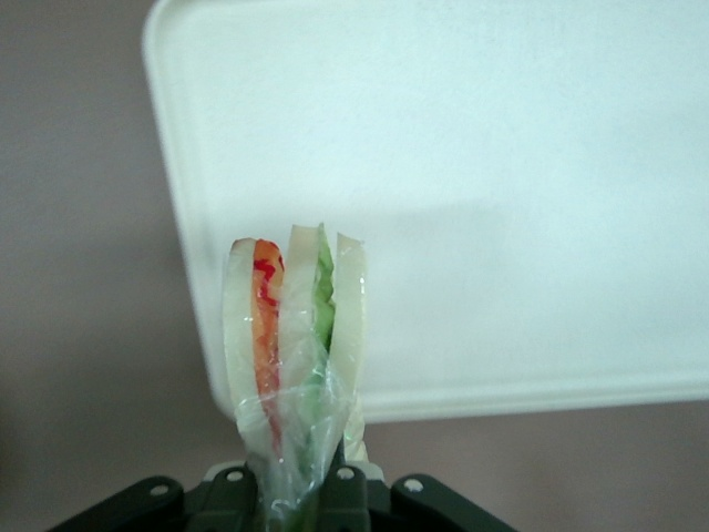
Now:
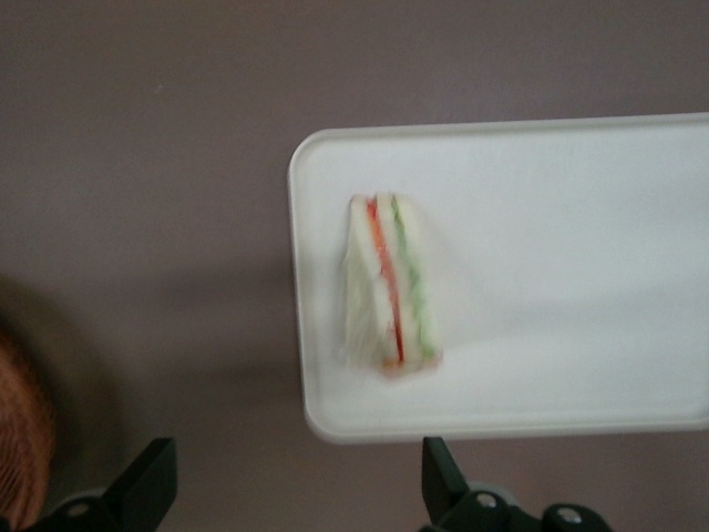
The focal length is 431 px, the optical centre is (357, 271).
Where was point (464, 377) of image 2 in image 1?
[425, 341]
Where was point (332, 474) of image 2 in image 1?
hidden
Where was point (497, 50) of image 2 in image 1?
out of view
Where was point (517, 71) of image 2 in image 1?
out of view
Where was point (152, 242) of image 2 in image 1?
out of view
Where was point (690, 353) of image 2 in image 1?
out of view
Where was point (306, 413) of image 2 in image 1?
[220, 395]
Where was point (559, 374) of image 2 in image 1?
[555, 332]
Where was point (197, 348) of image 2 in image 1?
[68, 317]
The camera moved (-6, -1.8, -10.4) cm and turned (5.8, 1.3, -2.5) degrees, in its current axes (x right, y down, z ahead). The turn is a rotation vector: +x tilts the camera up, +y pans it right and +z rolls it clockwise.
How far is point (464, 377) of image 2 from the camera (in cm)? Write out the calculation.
Same point in image 1: (425, 341)
Lens distortion: small
With the camera's turn undone = (425, 341) rotated by (-5.8, -1.3, 2.5) degrees = (412, 389)
Shift in x = 412 - 464 = -52 px
Pixels from centre = 412 - 357 = 55 px
Depth = (focal length * move right - pixels from centre * move ahead) / shift = (431 * (-6) - 55 * (-10.4)) / (-52) = (-2586 - (-572)) / (-52) = -2014 / (-52) = 38.7 cm
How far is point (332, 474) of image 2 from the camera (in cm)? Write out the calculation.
Same point in image 1: hidden, so can't triangulate
Estimated depth: about 40.1 cm
